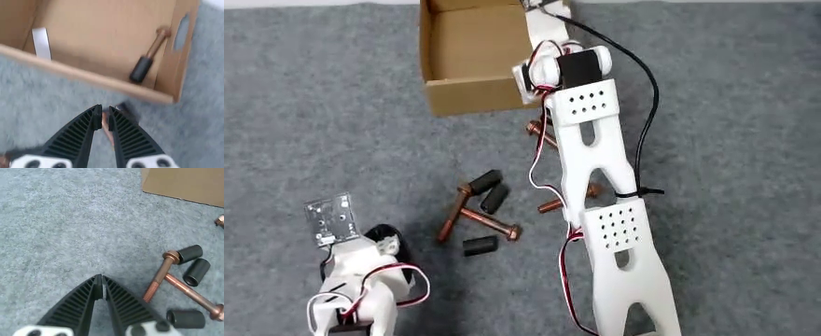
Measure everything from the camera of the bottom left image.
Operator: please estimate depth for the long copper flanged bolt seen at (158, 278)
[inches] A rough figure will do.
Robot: 7 in.
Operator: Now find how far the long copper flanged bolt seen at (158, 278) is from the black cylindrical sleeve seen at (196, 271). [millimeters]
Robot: 47 mm.
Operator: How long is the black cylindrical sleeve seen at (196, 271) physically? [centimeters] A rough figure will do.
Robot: 4 cm.
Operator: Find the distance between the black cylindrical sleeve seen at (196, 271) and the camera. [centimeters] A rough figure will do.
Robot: 19 cm.
